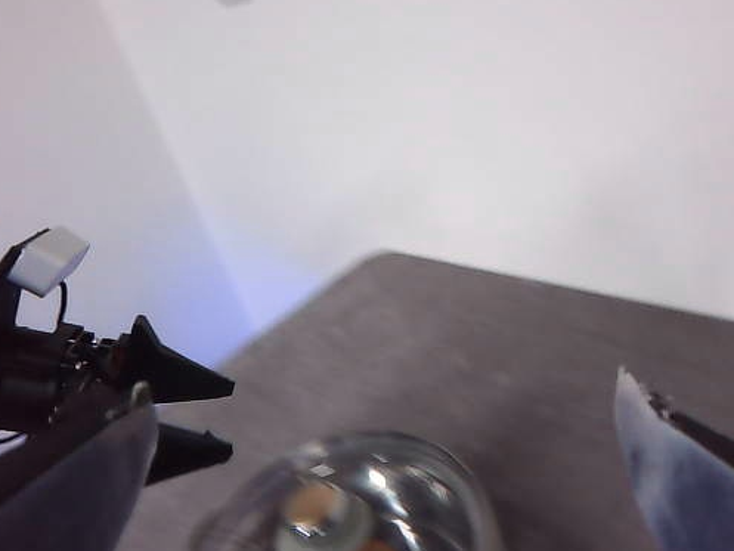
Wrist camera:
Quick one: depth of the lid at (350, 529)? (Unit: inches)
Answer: 18.2
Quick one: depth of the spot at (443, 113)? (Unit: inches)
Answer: 35.8
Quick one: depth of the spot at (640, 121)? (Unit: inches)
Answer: 28.3
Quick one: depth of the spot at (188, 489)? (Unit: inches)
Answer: 32.1
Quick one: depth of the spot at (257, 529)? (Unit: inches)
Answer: 22.1
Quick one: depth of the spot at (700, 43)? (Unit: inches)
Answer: 24.7
